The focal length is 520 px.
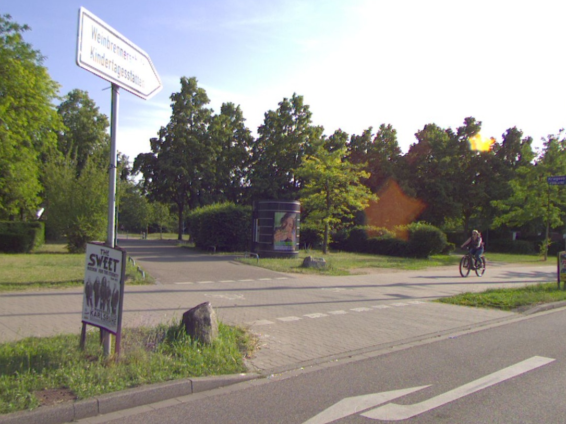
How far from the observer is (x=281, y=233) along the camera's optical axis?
942 inches

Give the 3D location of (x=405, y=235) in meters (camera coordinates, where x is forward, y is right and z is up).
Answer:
(35.55, 8.00, -1.52)

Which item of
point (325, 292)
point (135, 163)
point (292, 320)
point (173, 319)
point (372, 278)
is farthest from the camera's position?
point (135, 163)

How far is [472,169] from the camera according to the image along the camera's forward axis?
176ft

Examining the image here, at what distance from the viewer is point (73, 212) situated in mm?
23416

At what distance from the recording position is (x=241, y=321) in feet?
26.0

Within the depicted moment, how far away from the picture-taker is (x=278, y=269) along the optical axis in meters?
17.4

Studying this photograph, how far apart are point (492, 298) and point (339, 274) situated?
464cm

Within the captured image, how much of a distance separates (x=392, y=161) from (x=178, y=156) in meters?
23.1

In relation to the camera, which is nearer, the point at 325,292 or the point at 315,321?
the point at 315,321

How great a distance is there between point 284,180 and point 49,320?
1552 inches

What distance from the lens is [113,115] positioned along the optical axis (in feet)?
17.7

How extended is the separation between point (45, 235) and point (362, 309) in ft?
103

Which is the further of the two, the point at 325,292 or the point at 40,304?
the point at 325,292

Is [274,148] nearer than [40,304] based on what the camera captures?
No

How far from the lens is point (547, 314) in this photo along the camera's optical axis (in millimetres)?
11222

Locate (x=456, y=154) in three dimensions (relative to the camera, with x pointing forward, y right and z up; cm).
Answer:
(5180, 1628, 514)

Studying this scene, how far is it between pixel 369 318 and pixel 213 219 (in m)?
19.8

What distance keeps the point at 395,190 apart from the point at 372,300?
40.5m

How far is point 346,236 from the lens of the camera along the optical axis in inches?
1616

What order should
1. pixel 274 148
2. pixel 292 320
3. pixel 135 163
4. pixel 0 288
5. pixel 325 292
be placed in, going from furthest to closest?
pixel 274 148 > pixel 135 163 > pixel 325 292 > pixel 0 288 > pixel 292 320

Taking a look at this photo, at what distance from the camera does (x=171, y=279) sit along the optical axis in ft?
41.8

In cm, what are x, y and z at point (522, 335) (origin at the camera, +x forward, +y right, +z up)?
(872, 381, -191)
